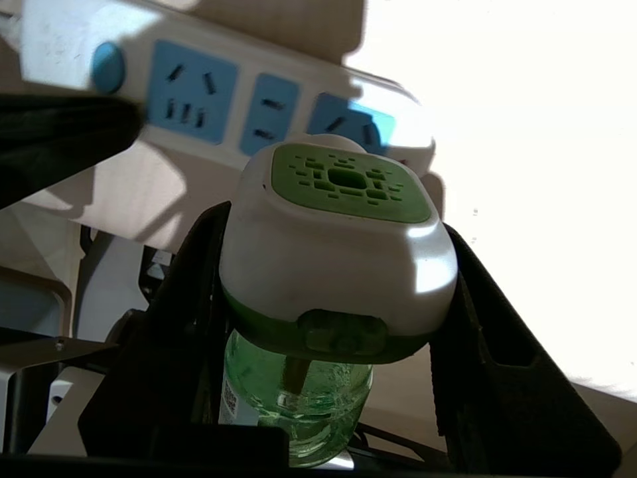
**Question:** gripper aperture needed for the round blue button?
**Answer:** 1.5 cm

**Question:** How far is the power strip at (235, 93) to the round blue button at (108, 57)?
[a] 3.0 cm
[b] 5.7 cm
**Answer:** [b] 5.7 cm

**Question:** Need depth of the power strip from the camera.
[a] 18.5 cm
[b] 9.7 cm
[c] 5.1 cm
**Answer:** [a] 18.5 cm

